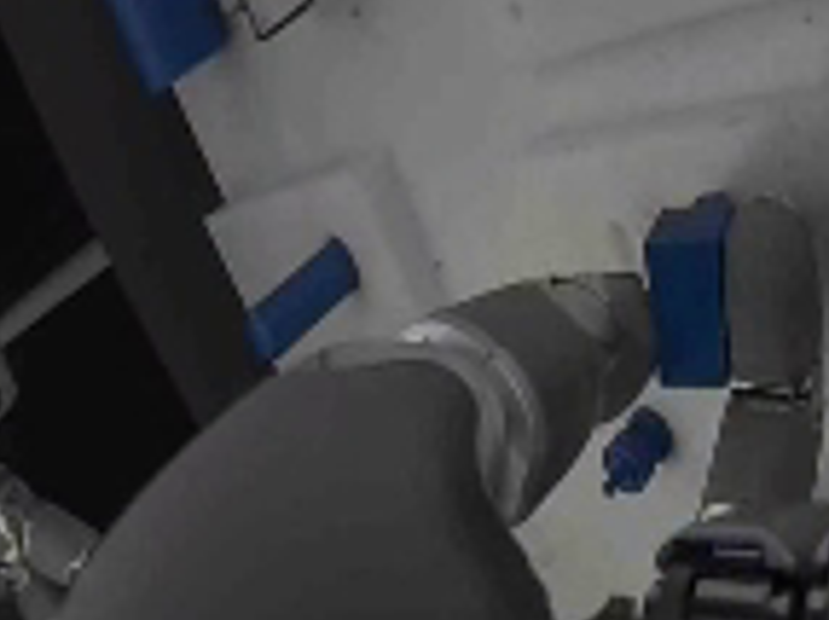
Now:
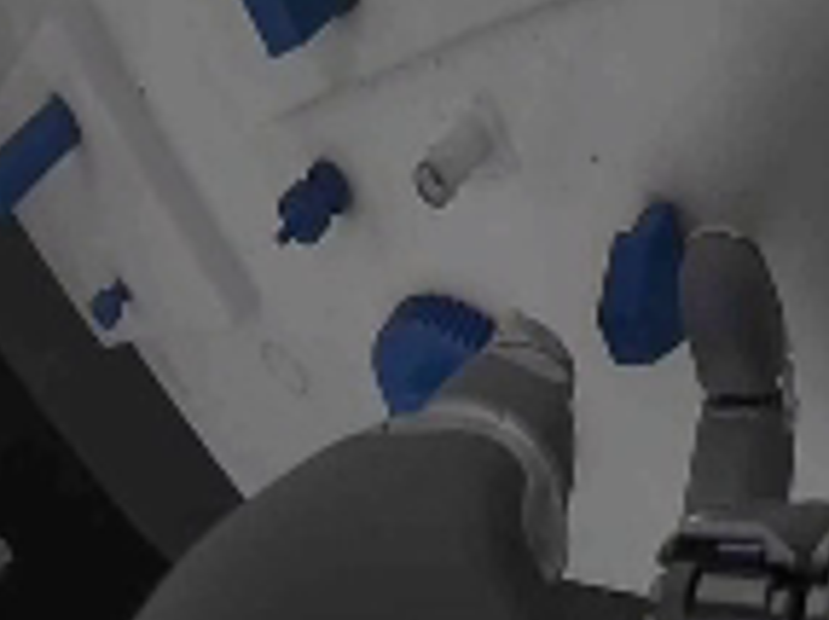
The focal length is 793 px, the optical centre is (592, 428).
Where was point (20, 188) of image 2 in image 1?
[292, 335]
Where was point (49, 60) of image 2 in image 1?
[337, 209]
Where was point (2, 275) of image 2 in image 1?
[192, 319]
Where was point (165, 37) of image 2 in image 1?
[487, 236]
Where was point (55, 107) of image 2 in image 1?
[334, 250]
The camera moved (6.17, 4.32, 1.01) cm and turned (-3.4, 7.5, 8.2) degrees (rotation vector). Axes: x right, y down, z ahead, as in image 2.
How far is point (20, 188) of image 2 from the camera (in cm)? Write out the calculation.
Match in image 1: (292, 335)
Lens distortion: too large to triangulate
Depth by eye ≈ 22.2 cm
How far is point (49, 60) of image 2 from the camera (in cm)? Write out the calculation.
Match in image 1: (337, 209)
Lens distortion: too large to triangulate
Depth by eye ≈ 22.3 cm
